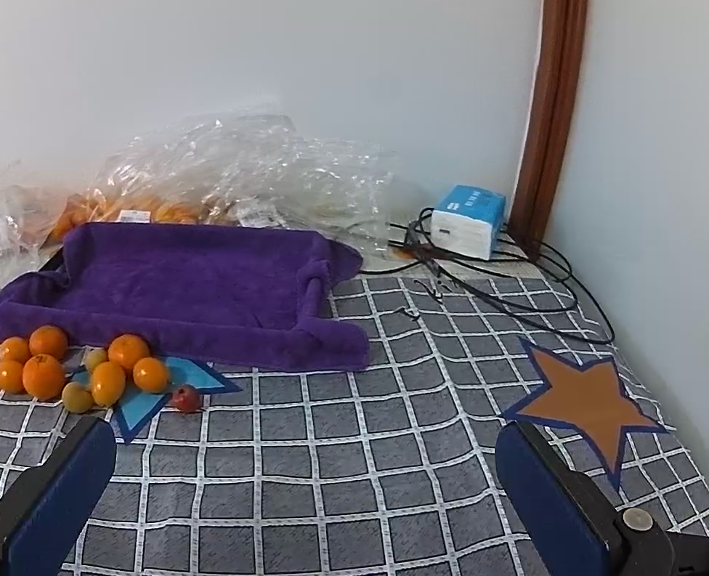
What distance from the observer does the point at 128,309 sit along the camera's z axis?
1.447 ft

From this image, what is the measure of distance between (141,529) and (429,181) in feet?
2.123

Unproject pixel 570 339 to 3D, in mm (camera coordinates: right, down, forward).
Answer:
(254, 59, 481)

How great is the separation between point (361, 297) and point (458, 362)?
0.139 m

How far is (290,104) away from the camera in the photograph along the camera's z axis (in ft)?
2.048

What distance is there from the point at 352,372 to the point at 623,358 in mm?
351

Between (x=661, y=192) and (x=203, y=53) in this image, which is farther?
(x=203, y=53)

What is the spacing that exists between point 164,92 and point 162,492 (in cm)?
55.3

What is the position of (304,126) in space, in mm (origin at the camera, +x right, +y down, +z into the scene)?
(-72, -244, 647)

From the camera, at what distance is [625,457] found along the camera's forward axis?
33.4 centimetres

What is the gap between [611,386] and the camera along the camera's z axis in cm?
41.2

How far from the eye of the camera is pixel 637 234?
50.7 cm

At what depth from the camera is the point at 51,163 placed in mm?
593

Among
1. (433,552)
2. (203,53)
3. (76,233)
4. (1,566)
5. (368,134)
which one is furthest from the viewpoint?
(368,134)

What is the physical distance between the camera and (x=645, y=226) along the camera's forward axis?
19.28 inches

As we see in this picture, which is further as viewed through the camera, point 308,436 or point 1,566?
point 308,436

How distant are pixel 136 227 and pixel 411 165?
0.431 meters

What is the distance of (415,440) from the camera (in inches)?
13.53

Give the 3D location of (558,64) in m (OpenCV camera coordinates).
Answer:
(0.332, -0.350, 0.595)

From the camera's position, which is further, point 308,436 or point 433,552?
point 308,436

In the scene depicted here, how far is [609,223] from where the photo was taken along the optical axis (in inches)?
22.32

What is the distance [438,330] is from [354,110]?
37.1cm

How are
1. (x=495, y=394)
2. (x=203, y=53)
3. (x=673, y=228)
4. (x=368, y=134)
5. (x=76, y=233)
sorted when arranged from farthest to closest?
(x=368, y=134) → (x=203, y=53) → (x=76, y=233) → (x=673, y=228) → (x=495, y=394)
